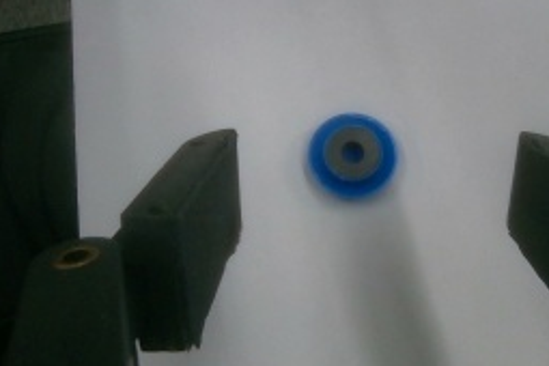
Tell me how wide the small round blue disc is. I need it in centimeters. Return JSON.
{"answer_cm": 2.8}

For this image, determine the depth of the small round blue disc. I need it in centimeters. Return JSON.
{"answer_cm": 15.7}

